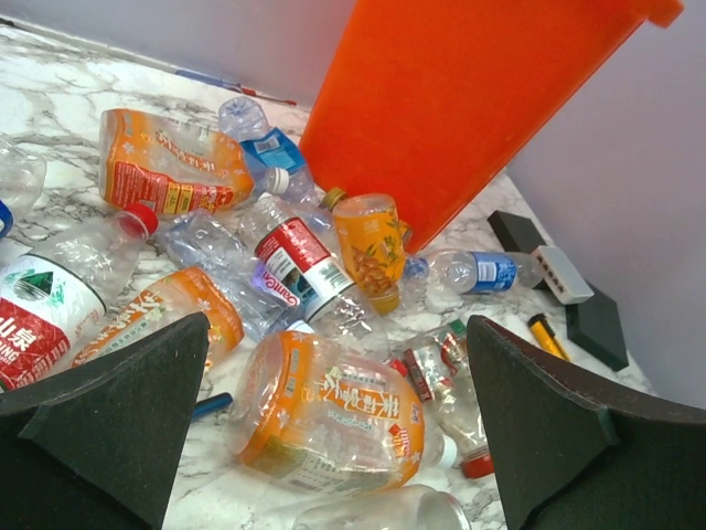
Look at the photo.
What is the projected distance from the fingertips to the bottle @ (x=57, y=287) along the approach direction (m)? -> About 0.101m.
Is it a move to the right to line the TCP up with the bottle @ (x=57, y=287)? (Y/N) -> N.
